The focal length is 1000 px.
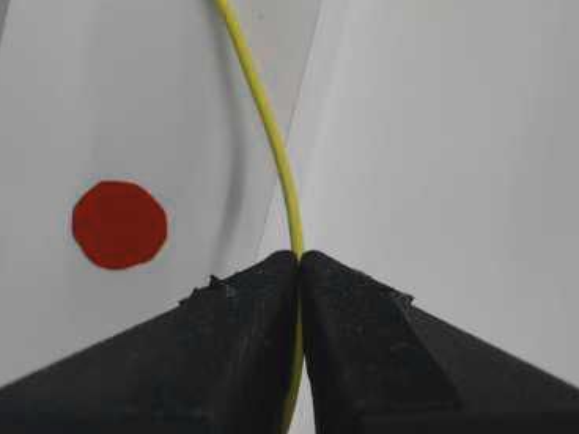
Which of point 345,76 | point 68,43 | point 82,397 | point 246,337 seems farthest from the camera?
point 345,76

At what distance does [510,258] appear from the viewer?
0.202 meters

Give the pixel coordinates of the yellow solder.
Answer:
[271,139]

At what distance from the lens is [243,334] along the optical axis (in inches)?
4.12

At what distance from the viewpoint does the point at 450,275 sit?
20.1cm

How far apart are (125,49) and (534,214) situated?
8.8 centimetres

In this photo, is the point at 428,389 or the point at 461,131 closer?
the point at 428,389

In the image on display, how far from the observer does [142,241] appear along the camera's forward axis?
0.581 ft

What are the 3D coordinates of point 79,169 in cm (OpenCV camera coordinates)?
(-3.7, -0.8, 17.5)

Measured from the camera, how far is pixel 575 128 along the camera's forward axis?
202 millimetres

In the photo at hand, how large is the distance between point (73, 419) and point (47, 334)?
107mm

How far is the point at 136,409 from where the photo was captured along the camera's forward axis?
0.252 feet

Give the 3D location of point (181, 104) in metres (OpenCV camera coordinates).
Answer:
(-0.019, -0.020, 0.176)

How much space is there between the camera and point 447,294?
20.1 cm

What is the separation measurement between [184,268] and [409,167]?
51 mm

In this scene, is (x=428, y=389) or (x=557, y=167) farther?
(x=557, y=167)

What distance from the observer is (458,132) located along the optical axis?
200mm
